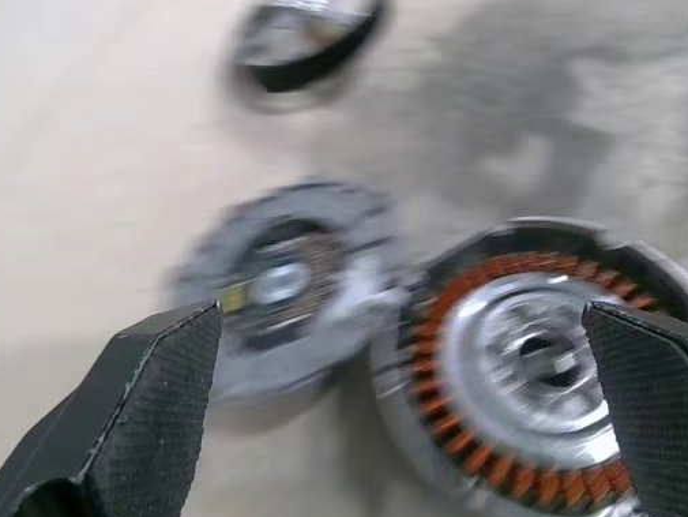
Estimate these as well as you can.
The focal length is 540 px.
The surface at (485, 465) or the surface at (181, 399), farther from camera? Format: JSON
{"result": "surface at (485, 465)"}
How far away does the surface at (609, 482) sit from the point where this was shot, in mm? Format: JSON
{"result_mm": 122}
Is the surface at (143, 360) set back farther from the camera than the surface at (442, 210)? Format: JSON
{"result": false}
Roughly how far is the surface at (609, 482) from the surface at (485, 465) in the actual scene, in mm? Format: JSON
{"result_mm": 29}
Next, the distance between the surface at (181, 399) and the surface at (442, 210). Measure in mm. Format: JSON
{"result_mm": 141}
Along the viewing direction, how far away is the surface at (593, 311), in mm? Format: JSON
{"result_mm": 101}
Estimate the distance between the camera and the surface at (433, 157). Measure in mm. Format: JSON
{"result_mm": 220}
